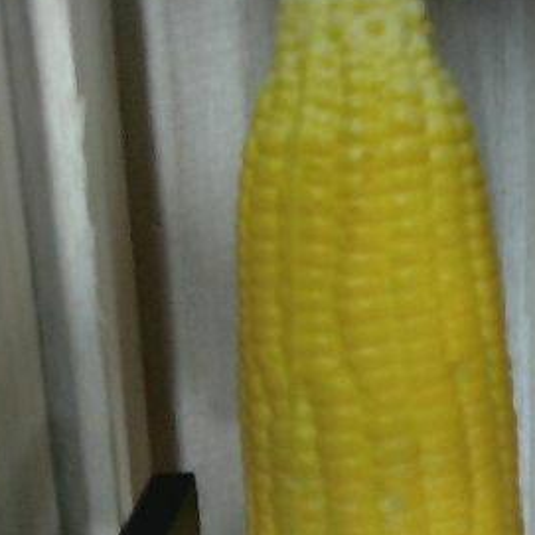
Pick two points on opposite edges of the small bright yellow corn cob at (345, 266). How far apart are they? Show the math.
True span ≈ 4.0 cm
Edges: (239, 274), (495, 256)
Span in the image = √((495 − 239)² + (274 − 256)²) = 257 px
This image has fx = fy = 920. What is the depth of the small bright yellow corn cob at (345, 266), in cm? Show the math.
Depth = focal length × true span ÷ span in the image = 920 × 4.0 ÷ 257 = 14.3 cm
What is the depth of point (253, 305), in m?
0.141
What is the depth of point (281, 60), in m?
0.143
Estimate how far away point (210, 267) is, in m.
0.183
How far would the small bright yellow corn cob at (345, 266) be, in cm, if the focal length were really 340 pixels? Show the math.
Depth = focal length × true span ÷ span in the image = 340 × 4.0 ÷ 257 = 5.3 cm
